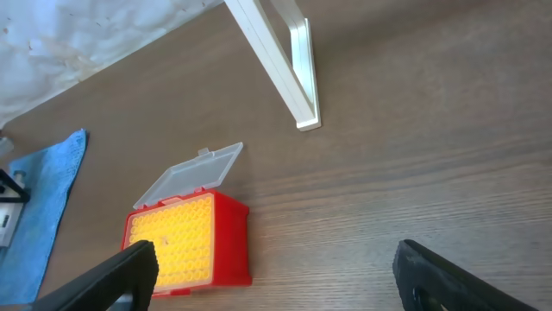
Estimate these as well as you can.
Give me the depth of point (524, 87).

0.235 meters

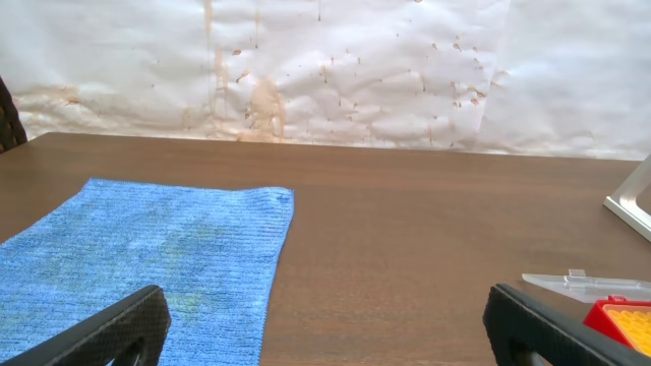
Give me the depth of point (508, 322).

0.080 meters

